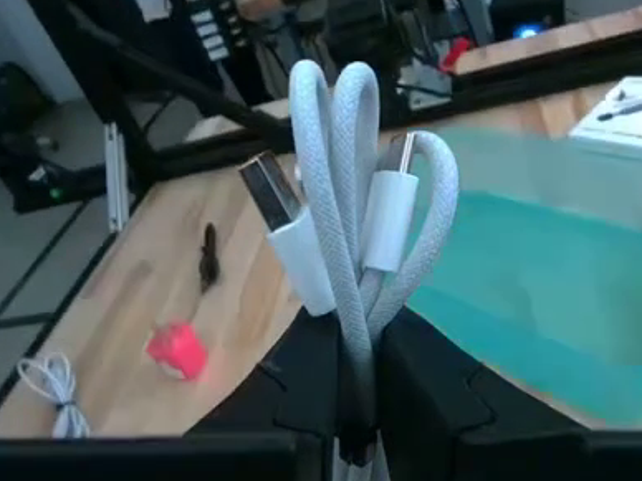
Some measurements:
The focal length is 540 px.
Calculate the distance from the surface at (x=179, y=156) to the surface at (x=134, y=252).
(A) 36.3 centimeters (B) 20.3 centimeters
(B) 20.3 centimeters
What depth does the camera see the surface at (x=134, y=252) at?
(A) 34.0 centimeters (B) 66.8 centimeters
(B) 66.8 centimeters
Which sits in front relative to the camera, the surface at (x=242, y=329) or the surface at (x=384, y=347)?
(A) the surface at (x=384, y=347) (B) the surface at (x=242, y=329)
(A) the surface at (x=384, y=347)
